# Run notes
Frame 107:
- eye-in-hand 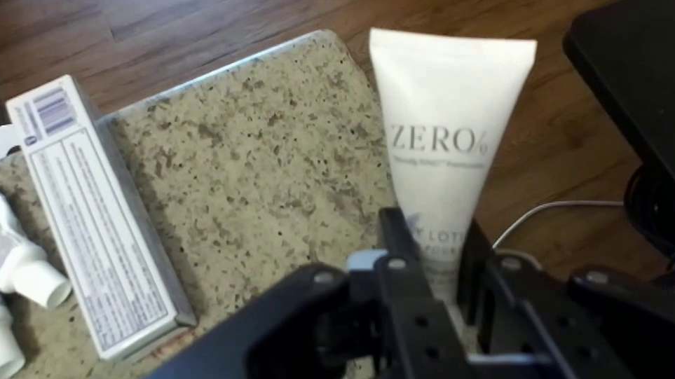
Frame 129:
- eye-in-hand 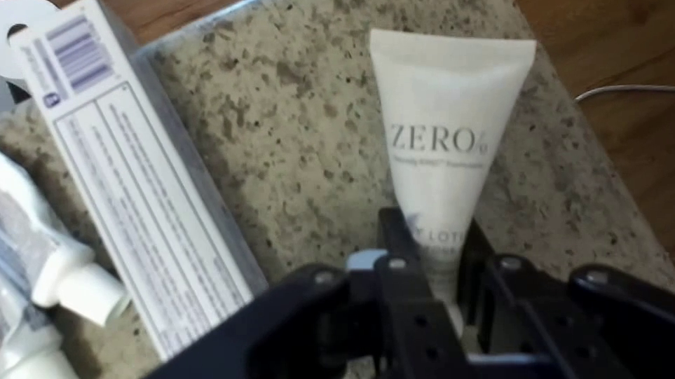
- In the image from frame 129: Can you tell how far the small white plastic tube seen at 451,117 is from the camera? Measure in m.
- The camera is 0.137 metres from the small white plastic tube seen at 451,117.
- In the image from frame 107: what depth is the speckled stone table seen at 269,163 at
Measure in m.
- It's 0.272 metres away.
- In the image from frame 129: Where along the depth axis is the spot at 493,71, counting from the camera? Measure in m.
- Its depth is about 0.135 metres.
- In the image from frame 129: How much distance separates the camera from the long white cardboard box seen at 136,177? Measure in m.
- It's about 0.168 metres away.
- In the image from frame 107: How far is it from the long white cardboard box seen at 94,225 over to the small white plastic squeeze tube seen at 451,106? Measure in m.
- Estimated: 0.171 metres.
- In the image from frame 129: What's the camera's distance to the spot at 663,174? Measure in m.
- About 1.081 metres.
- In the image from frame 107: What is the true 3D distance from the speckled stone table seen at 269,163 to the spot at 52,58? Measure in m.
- Around 1.262 metres.
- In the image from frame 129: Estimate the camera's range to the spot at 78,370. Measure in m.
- Its depth is about 0.188 metres.
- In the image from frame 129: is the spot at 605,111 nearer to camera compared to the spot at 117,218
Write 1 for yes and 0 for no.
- 0
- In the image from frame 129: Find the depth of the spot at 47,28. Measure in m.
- 0.179 metres, roughly.
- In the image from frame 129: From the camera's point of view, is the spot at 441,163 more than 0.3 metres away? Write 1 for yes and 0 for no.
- 0
